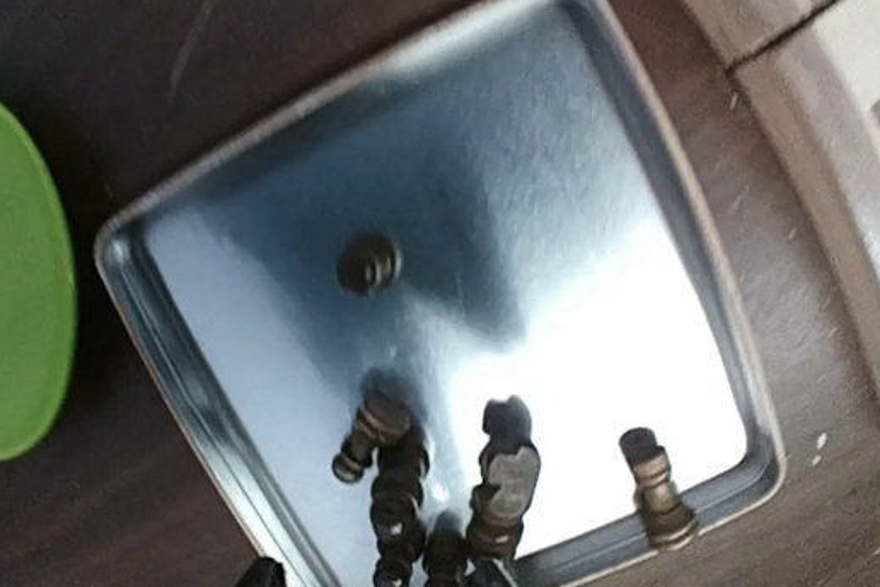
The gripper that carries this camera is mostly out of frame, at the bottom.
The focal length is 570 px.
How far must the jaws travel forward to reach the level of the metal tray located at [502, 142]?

~9.5 cm

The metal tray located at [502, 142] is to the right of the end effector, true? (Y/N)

Y

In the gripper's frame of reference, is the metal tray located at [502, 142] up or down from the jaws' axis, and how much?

6.0 cm up

